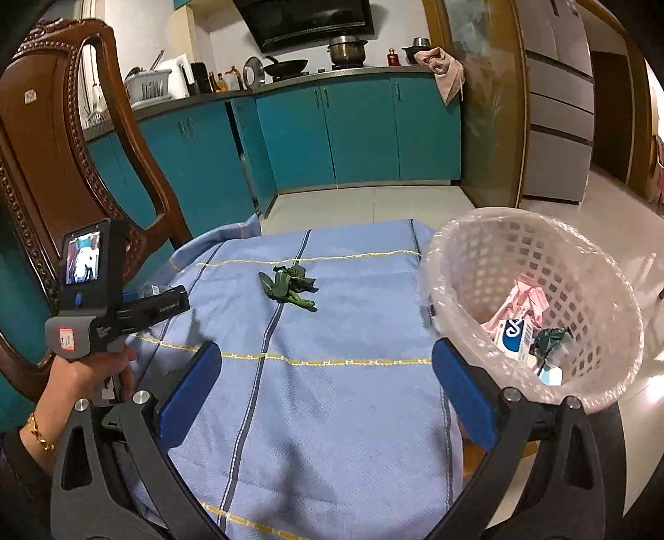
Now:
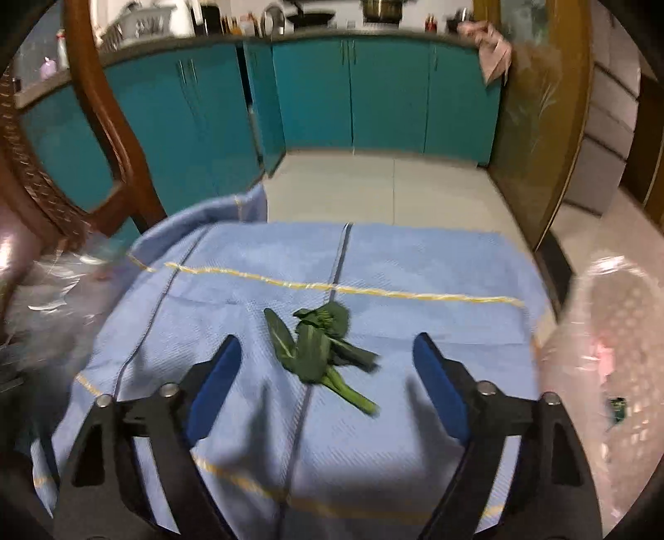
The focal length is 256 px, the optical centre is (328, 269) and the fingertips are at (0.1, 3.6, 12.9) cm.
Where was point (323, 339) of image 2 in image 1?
[287, 276]
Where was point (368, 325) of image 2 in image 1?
[316, 274]
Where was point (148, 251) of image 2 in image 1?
[183, 258]
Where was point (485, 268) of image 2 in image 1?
[395, 238]
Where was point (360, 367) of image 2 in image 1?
[309, 291]
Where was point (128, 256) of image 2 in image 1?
[169, 262]
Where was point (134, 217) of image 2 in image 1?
[172, 239]
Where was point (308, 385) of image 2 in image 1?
[281, 303]
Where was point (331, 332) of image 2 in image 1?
[292, 274]
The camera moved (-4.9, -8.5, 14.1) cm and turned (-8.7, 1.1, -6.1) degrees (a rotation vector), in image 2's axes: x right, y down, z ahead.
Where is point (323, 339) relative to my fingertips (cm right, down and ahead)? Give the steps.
In image 1: (287, 276)
Lens distortion: small
With the camera's turn undone = (287, 276) rotated by (8.7, -1.1, 6.1) degrees = (283, 232)
Shift in y = 232 - 339 = -107 px
Pixels from centre = 232 - 269 = -37 px
Depth = (focal length · move down - pixels from centre · move ahead) / shift = (256 · (-8.5) - (-37) · 14.1) / (-107) = (-2176 - (-521.7)) / (-107) = -1654.3 / (-107) = 15.5 cm
Right of the camera = (x - centre x) · depth / focal length = (323 - 328) · 15.5 / 256 = -0.3 cm
Down from the camera = (y - centre y) · depth / focal length = (339 - 269) · 15.5 / 256 = 4.2 cm
From the fingertips = (right, down, depth) - fingertips = (-0.3, 4.2, 15.5) - (0.1, 3.6, 12.9) = (-0.4, 0.6, 2.6) cm
Between the fingers? no
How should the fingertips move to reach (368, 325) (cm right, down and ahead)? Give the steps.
In image 1: (316, 274)
Lens distortion: small
With the camera's turn undone = (316, 274) rotated by (8.7, -1.1, 6.1) degrees = (313, 233)
Shift in y = 233 - 325 = -92 px
Pixels from centre = 233 - 269 = -36 px
Depth = (focal length · move down - pixels from centre · move ahead) / shift = (256 · (-8.5) - (-36) · 14.1) / (-92) = (-2176 - (-507.6)) / (-92) = -1668.4 / (-92) = 18.1 cm
Right of the camera = (x - centre x) · depth / focal length = (368 - 328) · 18.1 / 256 = 2.8 cm
Down from the camera = (y - centre y) · depth / focal length = (325 - 269) · 18.1 / 256 = 4.0 cm
From the fingertips = (right, down, depth) - fingertips = (2.8, 4.0, 18.1) - (0.1, 3.6, 12.9) = (2.7, 0.4, 5.2) cm
Between the fingers? no
